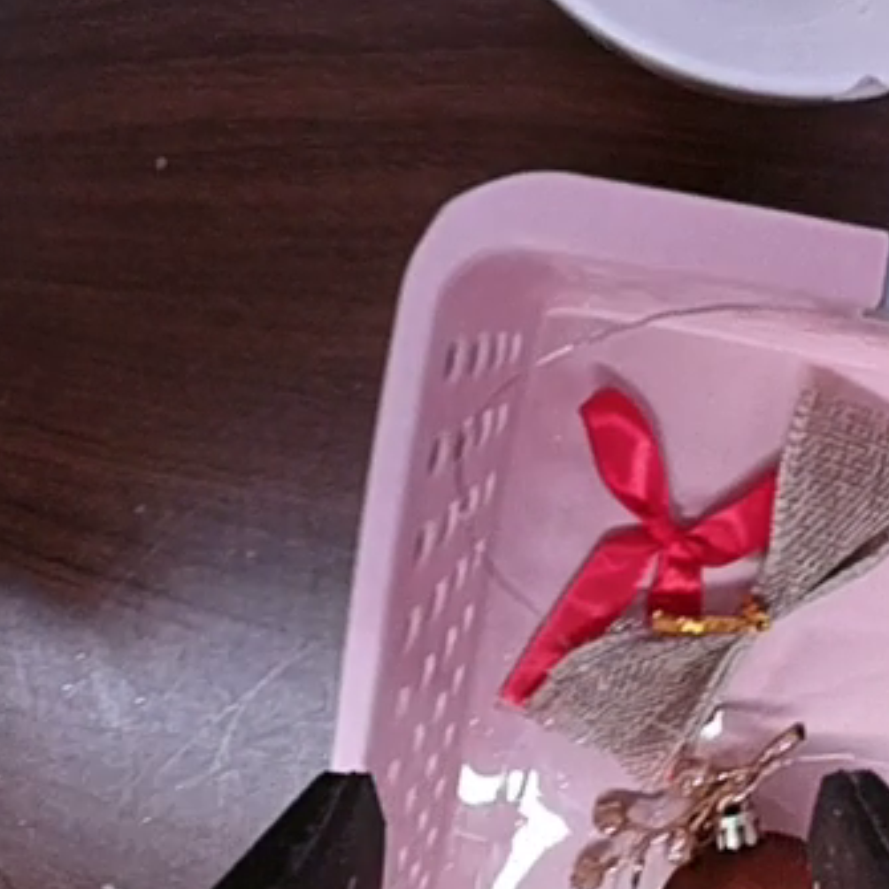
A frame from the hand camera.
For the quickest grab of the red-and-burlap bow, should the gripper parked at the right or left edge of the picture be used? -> right
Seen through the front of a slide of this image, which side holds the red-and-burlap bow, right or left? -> right
